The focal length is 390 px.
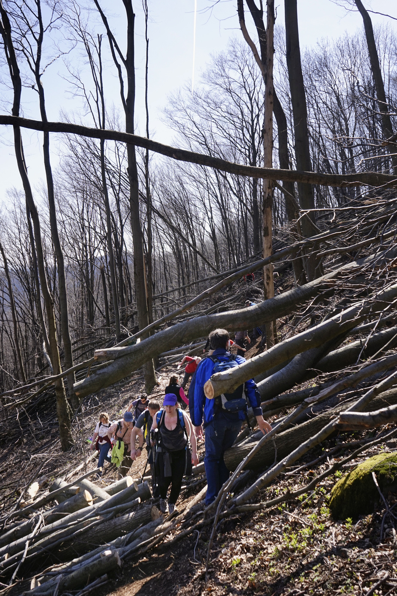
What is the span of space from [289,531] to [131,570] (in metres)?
2.03

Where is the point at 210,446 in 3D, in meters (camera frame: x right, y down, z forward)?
(0.13, 1.66, 4.37)

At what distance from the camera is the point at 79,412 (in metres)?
10.7

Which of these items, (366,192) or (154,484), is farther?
(154,484)

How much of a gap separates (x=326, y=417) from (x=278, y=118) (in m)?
7.13

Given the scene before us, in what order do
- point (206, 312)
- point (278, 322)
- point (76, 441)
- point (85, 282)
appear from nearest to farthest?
point (206, 312), point (76, 441), point (278, 322), point (85, 282)

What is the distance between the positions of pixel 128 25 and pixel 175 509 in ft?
34.3

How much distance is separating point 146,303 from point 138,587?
7105 mm

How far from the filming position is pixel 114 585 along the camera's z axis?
14.0 ft

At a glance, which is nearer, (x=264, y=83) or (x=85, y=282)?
(x=264, y=83)

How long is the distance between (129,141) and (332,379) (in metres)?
4.38

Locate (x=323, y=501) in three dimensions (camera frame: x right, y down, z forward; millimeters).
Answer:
(1167, 1899, 3631)

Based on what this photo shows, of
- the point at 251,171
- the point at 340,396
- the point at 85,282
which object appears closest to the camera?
the point at 251,171

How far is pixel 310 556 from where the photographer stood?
3.06 meters

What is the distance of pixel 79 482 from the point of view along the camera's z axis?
251 inches

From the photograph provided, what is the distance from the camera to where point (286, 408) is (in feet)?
18.4

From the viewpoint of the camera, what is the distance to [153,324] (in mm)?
3809

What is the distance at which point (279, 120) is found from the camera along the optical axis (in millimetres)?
8992

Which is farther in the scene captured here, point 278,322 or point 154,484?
point 278,322

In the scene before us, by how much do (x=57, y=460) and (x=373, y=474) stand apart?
7862 mm

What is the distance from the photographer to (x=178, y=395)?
243 inches

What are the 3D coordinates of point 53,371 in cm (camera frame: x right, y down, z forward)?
(-342, 175, 921)

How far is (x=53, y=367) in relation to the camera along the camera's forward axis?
361 inches
